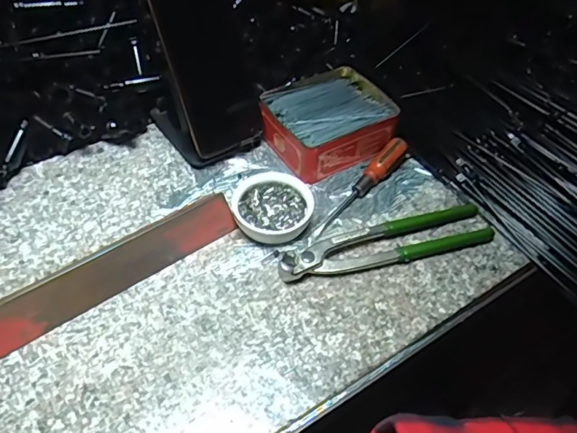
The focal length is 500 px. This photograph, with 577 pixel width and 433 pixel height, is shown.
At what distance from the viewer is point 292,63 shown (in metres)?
0.595

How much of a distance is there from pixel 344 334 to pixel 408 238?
0.395 ft

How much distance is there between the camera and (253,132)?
20.27 inches

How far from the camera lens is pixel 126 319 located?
394 millimetres

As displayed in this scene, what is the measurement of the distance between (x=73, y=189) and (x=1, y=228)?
7.2cm

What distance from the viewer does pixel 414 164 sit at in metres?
0.526

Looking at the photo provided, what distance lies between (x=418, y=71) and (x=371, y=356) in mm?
354

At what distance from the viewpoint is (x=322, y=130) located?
502 mm

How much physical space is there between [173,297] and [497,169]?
1.126 ft

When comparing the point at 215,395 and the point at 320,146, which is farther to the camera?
the point at 320,146

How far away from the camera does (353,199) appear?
1.597 ft

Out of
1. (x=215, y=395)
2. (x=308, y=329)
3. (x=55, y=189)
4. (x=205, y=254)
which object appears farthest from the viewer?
(x=55, y=189)

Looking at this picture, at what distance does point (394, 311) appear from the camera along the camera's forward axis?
410mm

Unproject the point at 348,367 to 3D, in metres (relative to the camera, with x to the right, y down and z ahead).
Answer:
(0.045, 0.114, 0.376)

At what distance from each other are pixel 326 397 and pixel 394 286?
0.377 ft

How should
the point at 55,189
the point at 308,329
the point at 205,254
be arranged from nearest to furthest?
the point at 308,329 < the point at 205,254 < the point at 55,189

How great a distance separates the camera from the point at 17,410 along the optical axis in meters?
0.344

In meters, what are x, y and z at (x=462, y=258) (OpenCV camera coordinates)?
(0.157, 0.038, 0.451)

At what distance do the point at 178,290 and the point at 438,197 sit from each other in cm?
27.0

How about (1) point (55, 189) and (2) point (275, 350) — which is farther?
(1) point (55, 189)

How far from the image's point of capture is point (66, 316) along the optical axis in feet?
1.282

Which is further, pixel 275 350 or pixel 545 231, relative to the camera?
pixel 545 231

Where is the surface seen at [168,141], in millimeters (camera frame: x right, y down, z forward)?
(-130, -82, 539)
